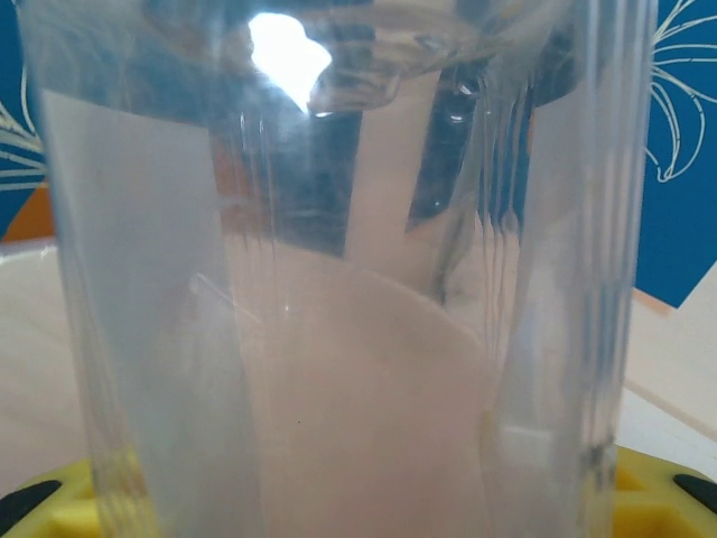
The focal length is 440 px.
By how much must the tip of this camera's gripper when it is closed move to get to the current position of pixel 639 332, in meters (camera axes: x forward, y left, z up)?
(0.427, -0.333, -0.041)

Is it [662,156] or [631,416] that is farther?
[631,416]

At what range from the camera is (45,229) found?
8.02 inches

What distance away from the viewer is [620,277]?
1.735 feet

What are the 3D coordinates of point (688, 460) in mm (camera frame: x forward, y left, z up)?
(480, -363, -211)

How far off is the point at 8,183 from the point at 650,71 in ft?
1.69

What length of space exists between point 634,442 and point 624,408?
0.149 ft

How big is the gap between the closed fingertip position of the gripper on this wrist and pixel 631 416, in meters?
0.55

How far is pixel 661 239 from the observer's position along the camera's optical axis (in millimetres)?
469

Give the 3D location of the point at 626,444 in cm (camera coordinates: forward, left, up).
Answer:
(48.4, -29.7, -19.6)

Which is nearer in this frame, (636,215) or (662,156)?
(662,156)

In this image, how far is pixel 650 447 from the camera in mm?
486

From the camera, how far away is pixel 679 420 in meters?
0.52

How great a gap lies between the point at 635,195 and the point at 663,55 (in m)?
0.14

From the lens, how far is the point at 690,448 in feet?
1.62

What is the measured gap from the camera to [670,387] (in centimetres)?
52.1

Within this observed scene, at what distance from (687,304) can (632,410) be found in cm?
14.3

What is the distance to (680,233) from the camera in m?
0.46

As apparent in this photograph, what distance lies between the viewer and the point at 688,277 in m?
0.47

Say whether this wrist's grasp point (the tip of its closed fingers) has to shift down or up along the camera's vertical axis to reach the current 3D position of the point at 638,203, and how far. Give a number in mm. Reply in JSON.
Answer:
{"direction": "up", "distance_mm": 106}

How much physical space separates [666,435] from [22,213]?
62.9 cm

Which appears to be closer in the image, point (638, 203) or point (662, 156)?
point (662, 156)

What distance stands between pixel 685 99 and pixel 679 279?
0.19m

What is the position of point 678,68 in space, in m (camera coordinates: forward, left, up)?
(0.405, -0.297, 0.185)
